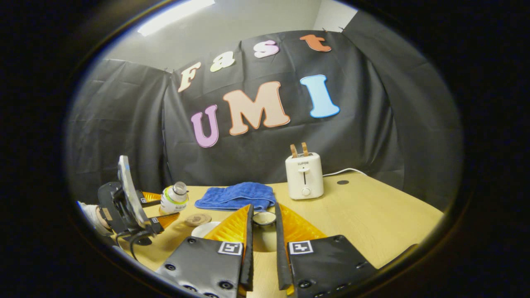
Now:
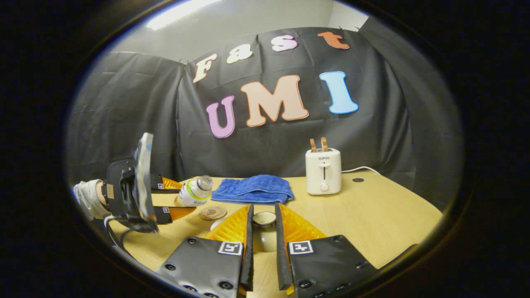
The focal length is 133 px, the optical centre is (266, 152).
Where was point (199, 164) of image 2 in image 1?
[186, 174]
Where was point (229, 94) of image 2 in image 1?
[212, 103]
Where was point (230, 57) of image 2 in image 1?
[213, 65]
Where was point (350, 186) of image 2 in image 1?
[334, 189]
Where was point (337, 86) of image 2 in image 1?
[317, 90]
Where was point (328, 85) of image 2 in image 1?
[308, 89]
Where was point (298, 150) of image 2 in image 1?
[282, 156]
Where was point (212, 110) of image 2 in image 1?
[196, 120]
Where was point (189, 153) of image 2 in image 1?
[176, 163]
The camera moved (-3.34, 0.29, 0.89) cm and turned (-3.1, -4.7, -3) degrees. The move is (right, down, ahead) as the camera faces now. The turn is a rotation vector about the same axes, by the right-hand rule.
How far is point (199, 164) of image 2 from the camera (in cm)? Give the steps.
Same point in image 1: (186, 174)
Lens distortion: too large to triangulate
Depth ≈ 97.2 cm
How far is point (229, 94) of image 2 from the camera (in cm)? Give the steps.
Same point in image 1: (212, 103)
Lens distortion: too large to triangulate
Depth ≈ 85.2 cm
